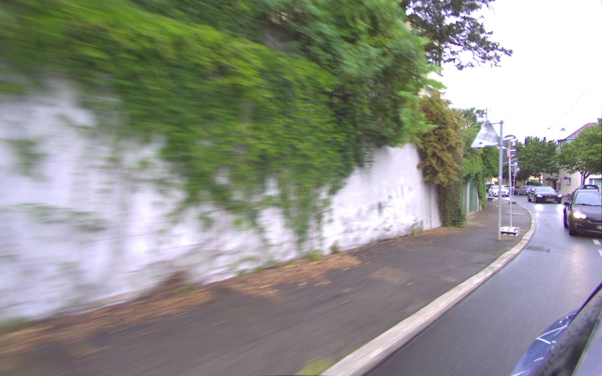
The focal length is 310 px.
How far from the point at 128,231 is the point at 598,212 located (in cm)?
1254

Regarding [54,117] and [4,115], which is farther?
[54,117]

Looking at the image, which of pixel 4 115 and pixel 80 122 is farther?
pixel 80 122

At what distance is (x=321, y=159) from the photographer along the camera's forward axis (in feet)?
18.7

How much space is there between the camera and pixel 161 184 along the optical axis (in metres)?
3.72

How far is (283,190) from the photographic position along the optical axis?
5.12 metres

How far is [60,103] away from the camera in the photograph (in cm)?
305

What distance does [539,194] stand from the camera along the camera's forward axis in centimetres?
2762

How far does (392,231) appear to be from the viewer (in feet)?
25.5

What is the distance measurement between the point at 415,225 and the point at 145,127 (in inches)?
298

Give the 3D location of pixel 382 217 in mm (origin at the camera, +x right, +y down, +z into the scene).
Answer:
(2043, 765, 7438)

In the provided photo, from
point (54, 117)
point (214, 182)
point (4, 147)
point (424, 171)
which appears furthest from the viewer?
point (424, 171)

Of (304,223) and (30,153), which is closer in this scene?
(30,153)

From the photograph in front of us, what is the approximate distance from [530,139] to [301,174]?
220 ft

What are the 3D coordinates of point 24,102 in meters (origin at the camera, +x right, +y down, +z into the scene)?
(-2.49, -0.72, 2.84)

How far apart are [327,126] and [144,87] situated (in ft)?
10.9

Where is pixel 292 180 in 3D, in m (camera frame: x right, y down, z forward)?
(-0.07, -0.07, 5.26)

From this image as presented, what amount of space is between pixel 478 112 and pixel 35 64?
2480cm

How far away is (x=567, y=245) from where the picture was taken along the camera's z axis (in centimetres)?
801

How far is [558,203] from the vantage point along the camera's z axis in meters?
24.6

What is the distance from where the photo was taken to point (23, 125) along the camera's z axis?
2842mm

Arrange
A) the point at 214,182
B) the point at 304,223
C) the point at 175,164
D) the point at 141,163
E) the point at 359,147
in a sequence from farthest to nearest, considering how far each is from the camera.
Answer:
the point at 359,147 → the point at 304,223 → the point at 214,182 → the point at 175,164 → the point at 141,163

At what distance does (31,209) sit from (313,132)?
3.97 meters
